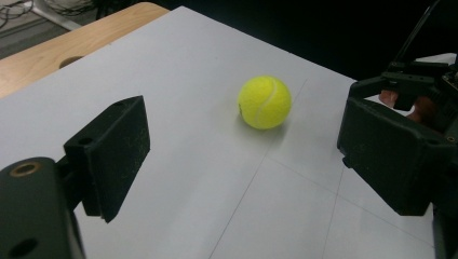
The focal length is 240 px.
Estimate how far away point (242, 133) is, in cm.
30.4
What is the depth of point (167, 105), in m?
0.31
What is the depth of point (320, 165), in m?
0.29
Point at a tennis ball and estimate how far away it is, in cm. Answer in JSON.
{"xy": [265, 95], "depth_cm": 26.6}
